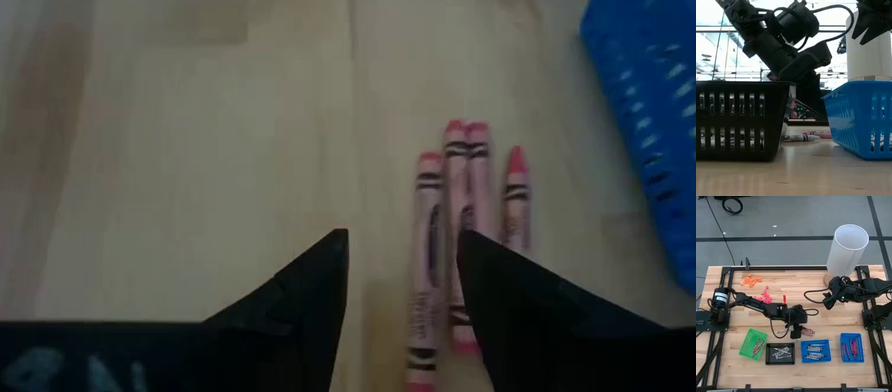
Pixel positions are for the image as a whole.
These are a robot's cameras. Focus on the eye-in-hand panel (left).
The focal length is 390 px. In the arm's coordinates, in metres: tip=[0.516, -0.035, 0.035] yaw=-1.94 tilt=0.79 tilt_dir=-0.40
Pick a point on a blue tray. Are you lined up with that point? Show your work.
Blue tray: at (670, 144)
Spot straight below the gripper: (397, 271)
Error right in the picture ≈ 0.093 m
Error up in the picture ≈ 0.038 m
Picture right, in the arm's axes = (cos(yaw), sin(yaw)) = (cos(-1.94), sin(-1.94)) = (-0.361, -0.933)
Picture up, in the arm's axes = (-sin(yaw), cos(yaw)) = (0.933, -0.361)
Move = error right × picture right + error up × picture up = 0.093 × (-0.361, -0.933) + 0.038 × (0.933, -0.361) = (0.002, -0.100) m
New position = tip + move = (0.516, -0.035) + (0.002, -0.100) = (0.518, -0.135) m
Distance to move = √(0.002² + (-0.100)²) = 0.100 m
Lined up (within 0.02 m)? 0.100 ≥ 0.02, so no
